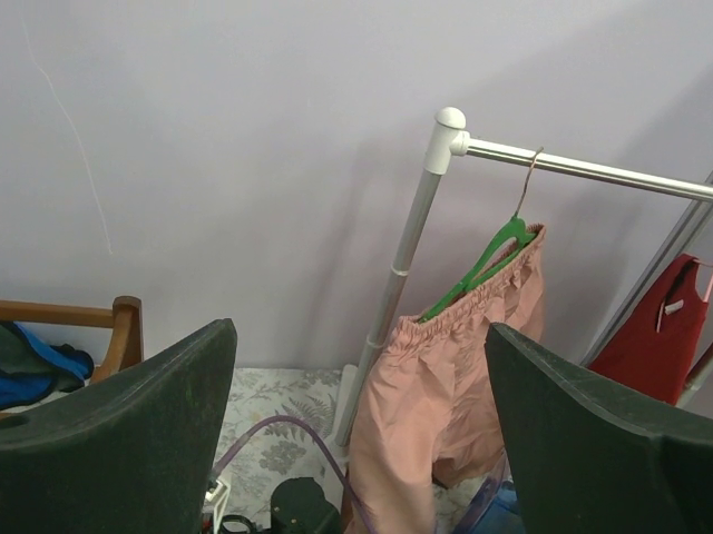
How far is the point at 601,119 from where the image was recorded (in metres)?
0.71

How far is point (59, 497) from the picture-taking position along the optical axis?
0.07 metres

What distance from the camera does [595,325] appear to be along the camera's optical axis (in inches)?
40.18

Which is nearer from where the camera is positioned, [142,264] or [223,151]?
[223,151]

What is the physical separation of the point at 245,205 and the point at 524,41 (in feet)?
1.43

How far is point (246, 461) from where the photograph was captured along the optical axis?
728 millimetres

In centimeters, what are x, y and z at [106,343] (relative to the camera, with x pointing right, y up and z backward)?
(-41.1, -12.6, -79.3)

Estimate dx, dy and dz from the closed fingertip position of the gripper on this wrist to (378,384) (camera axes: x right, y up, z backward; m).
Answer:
(0.018, -0.089, -0.296)

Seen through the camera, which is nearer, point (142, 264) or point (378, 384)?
point (378, 384)

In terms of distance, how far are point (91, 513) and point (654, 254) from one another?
1054mm

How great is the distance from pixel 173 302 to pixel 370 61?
18.36 inches

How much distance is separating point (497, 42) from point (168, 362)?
2.093 feet

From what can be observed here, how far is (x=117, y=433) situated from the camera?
0.263 feet

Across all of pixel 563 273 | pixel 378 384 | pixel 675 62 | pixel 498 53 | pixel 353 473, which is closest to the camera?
pixel 378 384

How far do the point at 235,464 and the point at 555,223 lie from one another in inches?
25.82

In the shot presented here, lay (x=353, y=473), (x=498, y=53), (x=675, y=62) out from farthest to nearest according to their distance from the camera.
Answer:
(x=675, y=62), (x=498, y=53), (x=353, y=473)

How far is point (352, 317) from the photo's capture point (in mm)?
857

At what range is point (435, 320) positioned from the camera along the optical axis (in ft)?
1.53

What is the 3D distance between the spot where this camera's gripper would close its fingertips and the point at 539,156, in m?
0.40

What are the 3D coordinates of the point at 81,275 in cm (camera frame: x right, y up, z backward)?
(-39.8, -1.2, -70.2)

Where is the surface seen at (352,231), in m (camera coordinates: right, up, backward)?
(-0.006, 0.054, -0.748)

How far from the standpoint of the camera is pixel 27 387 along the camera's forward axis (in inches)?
28.04

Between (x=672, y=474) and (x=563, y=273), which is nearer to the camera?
(x=672, y=474)

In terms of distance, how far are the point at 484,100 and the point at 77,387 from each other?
751 millimetres

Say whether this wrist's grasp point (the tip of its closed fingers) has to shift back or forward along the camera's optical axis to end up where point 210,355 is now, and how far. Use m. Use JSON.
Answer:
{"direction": "back", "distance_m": 0.023}

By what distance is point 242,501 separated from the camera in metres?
0.68

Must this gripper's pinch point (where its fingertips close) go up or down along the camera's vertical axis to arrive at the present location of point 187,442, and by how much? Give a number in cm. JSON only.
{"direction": "down", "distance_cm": 2.0}
